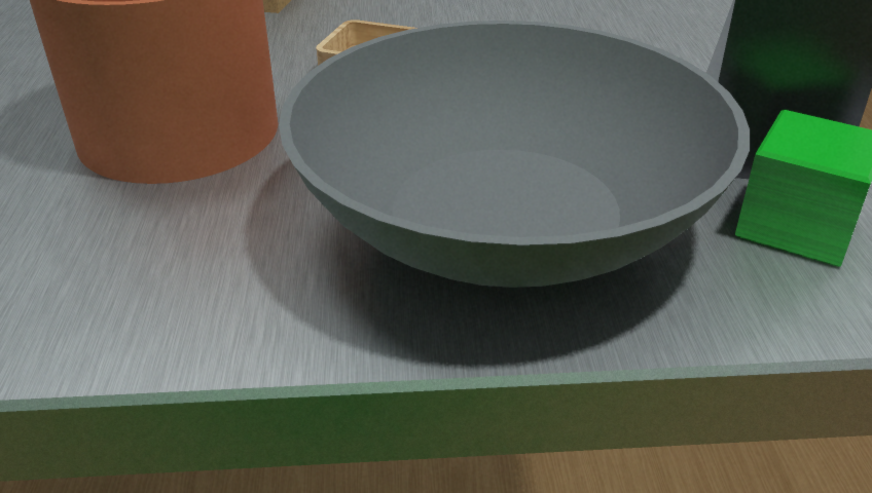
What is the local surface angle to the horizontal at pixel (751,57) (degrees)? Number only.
90
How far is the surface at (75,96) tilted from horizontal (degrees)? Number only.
90
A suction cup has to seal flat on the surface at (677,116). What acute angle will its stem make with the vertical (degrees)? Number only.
60
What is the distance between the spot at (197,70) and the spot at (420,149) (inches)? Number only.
3.0
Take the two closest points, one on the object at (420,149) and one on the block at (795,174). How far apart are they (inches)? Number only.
0.3
